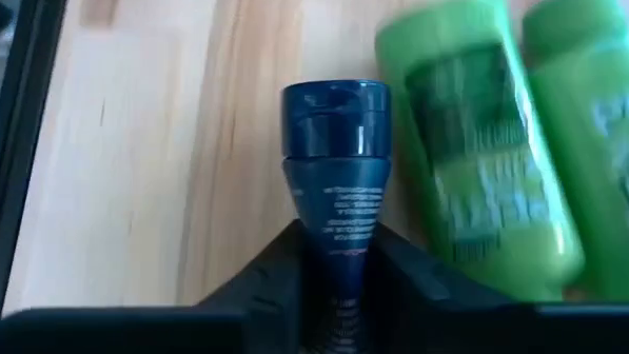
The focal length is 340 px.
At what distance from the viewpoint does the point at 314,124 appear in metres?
0.078

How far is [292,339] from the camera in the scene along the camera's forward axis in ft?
0.235

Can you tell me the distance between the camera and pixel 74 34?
0.410ft

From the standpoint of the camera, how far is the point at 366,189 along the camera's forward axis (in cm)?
7.8

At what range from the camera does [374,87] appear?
0.078 m

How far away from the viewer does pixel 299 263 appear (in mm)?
76

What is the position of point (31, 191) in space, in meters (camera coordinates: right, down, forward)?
(-0.100, 0.005, 0.117)

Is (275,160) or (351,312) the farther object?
(275,160)

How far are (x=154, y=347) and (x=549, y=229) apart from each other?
3.13 inches

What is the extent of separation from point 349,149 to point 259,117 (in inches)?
1.83

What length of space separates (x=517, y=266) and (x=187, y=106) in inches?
4.18

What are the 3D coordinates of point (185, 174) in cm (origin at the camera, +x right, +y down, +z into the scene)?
(-4.2, -0.1, 11.3)

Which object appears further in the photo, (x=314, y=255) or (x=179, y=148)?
(x=179, y=148)

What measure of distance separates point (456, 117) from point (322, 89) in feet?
0.109

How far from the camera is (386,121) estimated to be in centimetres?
8.2

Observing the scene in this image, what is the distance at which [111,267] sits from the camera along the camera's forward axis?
111 mm

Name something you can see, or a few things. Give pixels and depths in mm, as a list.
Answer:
- green bottles [498, 150]: 79 mm

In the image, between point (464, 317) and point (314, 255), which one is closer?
point (464, 317)
